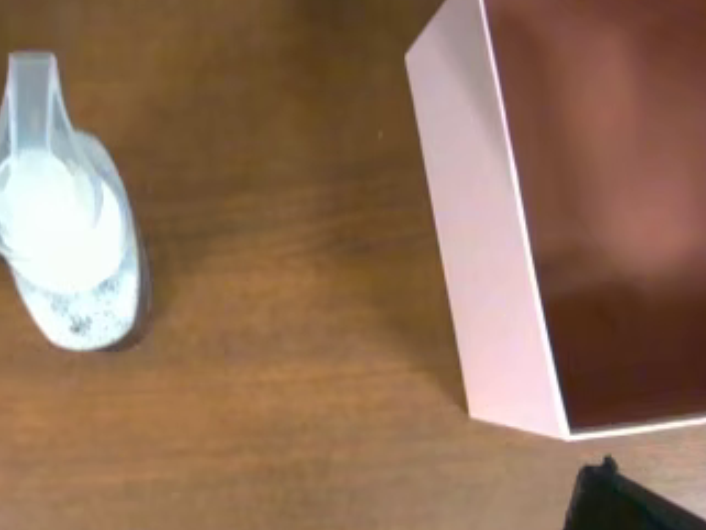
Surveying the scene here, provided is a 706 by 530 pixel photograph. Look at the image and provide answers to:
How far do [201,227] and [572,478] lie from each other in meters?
0.223

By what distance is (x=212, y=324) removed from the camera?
0.348 m

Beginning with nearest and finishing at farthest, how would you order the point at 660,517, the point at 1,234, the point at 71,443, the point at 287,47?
the point at 660,517 → the point at 1,234 → the point at 71,443 → the point at 287,47

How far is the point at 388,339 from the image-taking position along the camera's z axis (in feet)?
1.202

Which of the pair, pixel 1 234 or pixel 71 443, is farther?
pixel 71 443

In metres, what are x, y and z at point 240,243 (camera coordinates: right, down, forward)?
(-0.057, -0.011, 0.356)

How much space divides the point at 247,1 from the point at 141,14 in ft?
0.184

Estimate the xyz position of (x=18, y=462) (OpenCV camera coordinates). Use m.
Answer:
(-0.159, 0.095, 0.320)

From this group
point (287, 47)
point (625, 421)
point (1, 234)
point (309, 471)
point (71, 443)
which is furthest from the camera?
point (287, 47)

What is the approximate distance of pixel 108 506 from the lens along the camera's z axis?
0.327 m

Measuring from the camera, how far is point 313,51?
37.6cm

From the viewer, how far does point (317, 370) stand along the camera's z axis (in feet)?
1.171

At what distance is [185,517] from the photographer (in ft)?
1.099

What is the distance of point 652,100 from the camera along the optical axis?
41.2cm

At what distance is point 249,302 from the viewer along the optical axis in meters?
0.353

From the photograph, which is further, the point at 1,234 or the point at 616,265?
the point at 616,265

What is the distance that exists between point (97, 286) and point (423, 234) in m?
0.197

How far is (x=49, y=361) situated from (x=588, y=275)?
0.276m

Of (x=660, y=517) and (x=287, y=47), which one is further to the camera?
(x=287, y=47)

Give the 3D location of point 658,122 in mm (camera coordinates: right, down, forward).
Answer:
(159, -76, 411)

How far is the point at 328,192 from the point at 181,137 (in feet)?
0.263

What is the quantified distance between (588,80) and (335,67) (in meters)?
0.136

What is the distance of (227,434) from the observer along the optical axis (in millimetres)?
344
